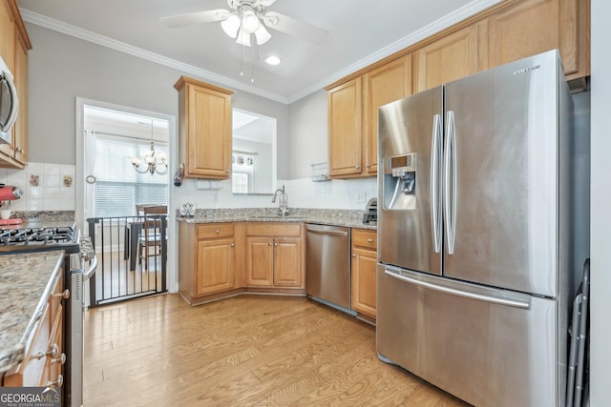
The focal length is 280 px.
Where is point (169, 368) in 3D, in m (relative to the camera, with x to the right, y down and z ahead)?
(-0.88, 1.07, 1.83)

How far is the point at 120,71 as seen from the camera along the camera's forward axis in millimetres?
2896

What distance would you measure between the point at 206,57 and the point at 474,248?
319 centimetres

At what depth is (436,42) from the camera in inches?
87.0

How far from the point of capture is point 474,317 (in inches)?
57.2

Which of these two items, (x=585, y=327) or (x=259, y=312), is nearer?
(x=585, y=327)

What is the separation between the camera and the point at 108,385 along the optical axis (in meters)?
1.65

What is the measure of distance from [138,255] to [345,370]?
4.43 meters

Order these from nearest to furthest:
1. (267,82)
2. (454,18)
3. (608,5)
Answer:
(608,5) → (454,18) → (267,82)

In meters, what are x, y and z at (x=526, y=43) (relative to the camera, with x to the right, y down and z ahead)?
(1.40, -1.02, 1.78)

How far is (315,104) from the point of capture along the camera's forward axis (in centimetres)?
383

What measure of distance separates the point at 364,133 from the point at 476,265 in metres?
1.71

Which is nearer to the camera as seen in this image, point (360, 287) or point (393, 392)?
point (393, 392)

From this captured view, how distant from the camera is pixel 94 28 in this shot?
8.59 ft

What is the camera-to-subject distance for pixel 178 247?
3266mm

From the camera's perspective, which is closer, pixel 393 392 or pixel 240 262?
pixel 393 392

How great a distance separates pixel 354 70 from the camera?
130 inches

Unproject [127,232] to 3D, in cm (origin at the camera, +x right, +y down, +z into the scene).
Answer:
(-320, 52, 505)

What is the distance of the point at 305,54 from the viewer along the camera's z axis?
3062 mm

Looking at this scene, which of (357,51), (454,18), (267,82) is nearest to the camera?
(454,18)

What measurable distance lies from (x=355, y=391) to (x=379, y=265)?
765mm

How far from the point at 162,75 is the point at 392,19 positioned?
8.15ft

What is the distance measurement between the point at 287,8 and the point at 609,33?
2.03 metres
